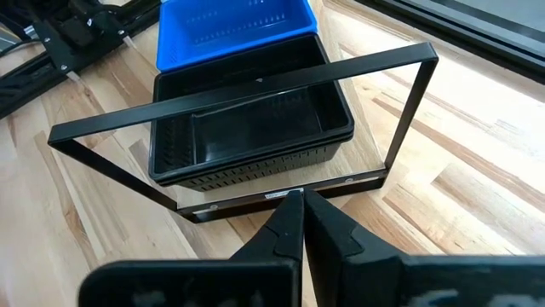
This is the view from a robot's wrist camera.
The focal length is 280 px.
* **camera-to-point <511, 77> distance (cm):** 32.3
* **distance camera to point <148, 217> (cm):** 31.2
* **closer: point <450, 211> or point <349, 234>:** point <349, 234>
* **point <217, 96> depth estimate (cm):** 13.5
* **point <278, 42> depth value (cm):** 25.3
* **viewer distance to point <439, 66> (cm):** 34.9
